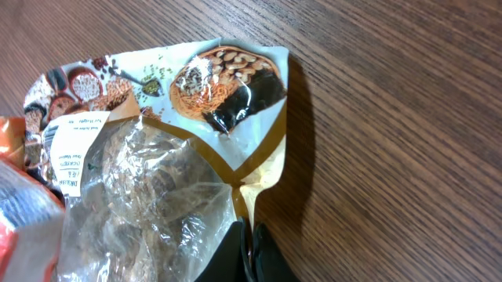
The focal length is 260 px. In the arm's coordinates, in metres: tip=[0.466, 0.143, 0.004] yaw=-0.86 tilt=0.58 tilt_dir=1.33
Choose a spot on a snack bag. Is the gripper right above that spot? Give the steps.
Snack bag: pixel (158, 196)
Where the gripper would land: (260, 222)
Offset right in the image ≈ -0.034 m
Offset up in the image ≈ 0.013 m
Image right, in the arm's axes = (cos(yaw), sin(yaw)) = (cos(-0.86), sin(-0.86)) = (0.652, -0.758)
Image up, in the arm's axes = (-sin(yaw), cos(yaw)) = (0.758, 0.652)
Move = offset right × image right + offset up × image up = -0.034 × (0.652, -0.758) + 0.013 × (0.758, 0.652) = (-0.012, 0.034) m
Target = tip + move = (0.466, 0.143) + (-0.012, 0.034) = (0.454, 0.177) m
Length of the move = √((-0.012)² + 0.034²) = 0.036 m
Lined up (within 0.02 m)? 0.036 ≥ 0.02, so no
